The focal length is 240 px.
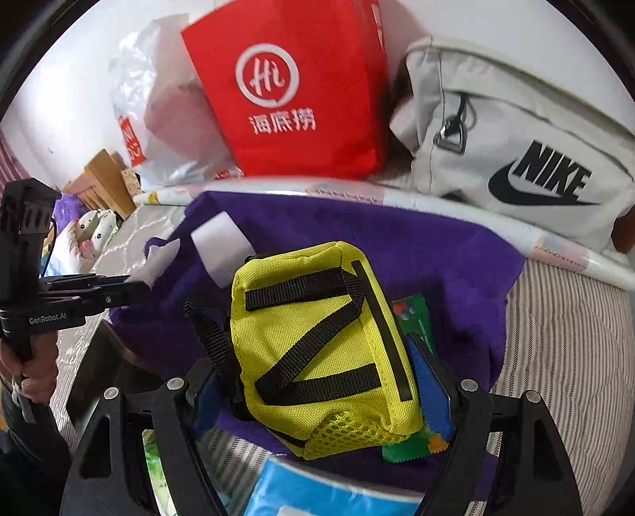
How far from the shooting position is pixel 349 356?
0.096 m

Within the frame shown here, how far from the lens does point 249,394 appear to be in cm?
8.6

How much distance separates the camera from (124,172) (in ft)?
2.007

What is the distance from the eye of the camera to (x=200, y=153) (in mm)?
323

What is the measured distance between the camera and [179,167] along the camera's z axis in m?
0.320

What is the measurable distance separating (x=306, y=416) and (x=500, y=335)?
0.124 m

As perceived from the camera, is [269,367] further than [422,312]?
No

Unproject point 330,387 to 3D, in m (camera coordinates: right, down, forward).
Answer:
(0.003, 0.046, 0.088)

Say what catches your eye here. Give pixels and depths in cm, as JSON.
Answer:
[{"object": "yellow pouch", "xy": [318, 349], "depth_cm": 9.6}]

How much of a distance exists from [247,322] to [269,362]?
0.072 feet

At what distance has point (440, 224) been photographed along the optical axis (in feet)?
0.635

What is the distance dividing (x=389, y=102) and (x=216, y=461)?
0.408 meters

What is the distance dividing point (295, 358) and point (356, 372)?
25mm

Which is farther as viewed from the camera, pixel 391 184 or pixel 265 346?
pixel 391 184

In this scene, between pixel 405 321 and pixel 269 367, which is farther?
pixel 405 321

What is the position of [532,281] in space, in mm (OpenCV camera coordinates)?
(208, 11, 177)

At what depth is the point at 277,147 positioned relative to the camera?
29.2cm

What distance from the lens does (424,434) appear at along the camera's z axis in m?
0.105
